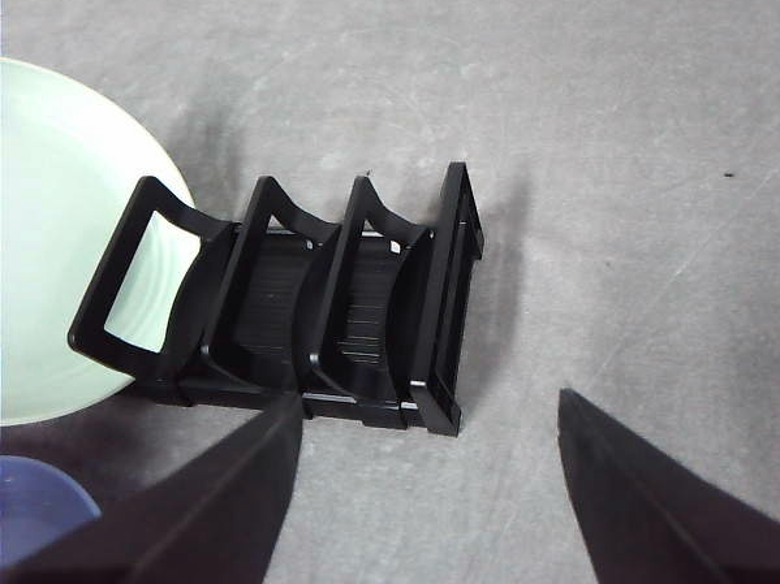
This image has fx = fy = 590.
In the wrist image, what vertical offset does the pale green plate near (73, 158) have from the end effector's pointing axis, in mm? Jog 5 mm up.
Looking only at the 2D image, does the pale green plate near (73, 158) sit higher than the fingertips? Yes.
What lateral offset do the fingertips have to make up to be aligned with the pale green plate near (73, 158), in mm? 218 mm left.
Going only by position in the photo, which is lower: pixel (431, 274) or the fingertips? The fingertips are lower in the photo.
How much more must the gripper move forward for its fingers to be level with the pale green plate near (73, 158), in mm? I'd say 259 mm.
